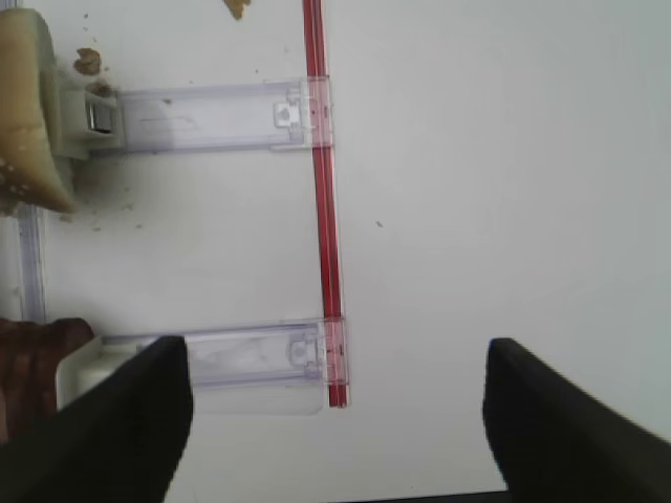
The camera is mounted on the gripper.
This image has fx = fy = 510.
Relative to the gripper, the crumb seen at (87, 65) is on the left.
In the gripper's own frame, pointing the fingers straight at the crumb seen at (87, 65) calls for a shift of 13.4 cm left and 5.7 cm up.
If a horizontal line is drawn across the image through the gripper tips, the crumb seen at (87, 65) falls above it.
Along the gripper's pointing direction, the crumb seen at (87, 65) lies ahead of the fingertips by 19.6 cm.
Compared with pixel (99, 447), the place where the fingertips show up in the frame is higher.
